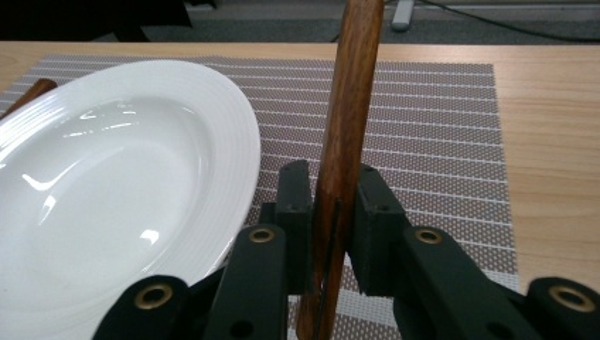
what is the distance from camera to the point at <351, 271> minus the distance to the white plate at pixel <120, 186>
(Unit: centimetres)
-5.6
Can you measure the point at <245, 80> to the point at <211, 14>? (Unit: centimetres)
172.6
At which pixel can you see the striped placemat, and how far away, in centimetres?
<426, 115>, 20.0 centimetres
